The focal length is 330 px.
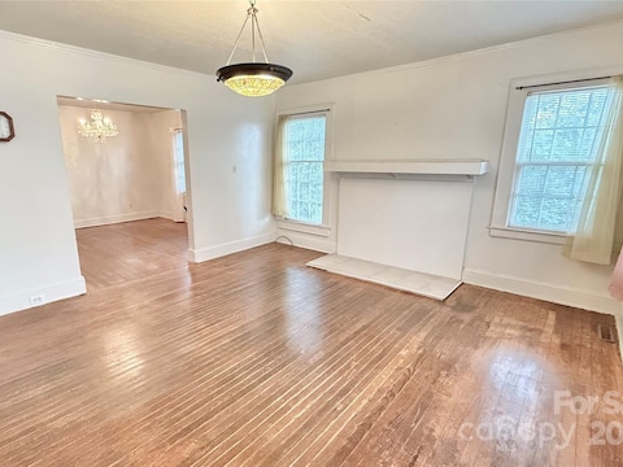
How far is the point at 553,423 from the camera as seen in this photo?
2.09 meters

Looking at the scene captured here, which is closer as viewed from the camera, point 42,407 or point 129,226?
point 42,407

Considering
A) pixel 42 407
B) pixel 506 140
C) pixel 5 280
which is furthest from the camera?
pixel 506 140

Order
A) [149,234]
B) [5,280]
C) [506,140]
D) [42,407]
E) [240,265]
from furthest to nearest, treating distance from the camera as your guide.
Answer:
[149,234], [240,265], [506,140], [5,280], [42,407]

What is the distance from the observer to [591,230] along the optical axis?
3.42 meters

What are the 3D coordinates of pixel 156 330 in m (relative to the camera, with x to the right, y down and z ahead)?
(-1.41, 0.87, 2.82)

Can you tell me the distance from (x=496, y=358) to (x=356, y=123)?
3394 mm

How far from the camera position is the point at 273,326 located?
119 inches

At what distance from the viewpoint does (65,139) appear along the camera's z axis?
6.53 m

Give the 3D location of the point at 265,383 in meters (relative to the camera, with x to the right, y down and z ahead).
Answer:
(-0.33, 1.03, 2.24)

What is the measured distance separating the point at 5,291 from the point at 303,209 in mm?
4071

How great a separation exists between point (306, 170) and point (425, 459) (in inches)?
171

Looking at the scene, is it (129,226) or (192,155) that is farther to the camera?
(129,226)

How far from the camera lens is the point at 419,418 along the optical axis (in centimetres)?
204

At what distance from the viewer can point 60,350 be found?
7.94 ft

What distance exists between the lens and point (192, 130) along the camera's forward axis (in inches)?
174

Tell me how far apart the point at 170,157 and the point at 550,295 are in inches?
296

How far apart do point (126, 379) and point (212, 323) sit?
36.6 inches

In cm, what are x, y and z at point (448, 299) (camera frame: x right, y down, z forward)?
(144, 71, 378)

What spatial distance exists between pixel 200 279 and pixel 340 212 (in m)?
2.33

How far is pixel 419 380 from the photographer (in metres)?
2.39

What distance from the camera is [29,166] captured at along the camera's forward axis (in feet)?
9.71

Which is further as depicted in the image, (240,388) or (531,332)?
(531,332)
